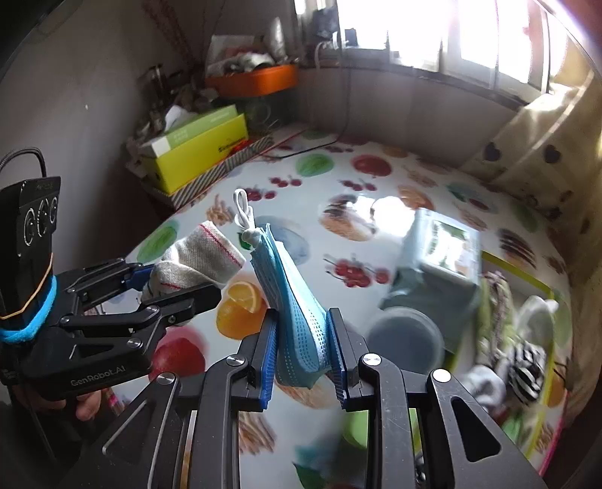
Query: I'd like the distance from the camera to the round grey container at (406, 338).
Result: approximately 16.4 cm
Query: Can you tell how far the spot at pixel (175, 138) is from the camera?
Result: approximately 41.6 cm
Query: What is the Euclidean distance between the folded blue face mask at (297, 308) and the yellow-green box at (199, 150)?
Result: approximately 52.4 cm
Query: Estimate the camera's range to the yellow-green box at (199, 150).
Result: approximately 47.8 cm
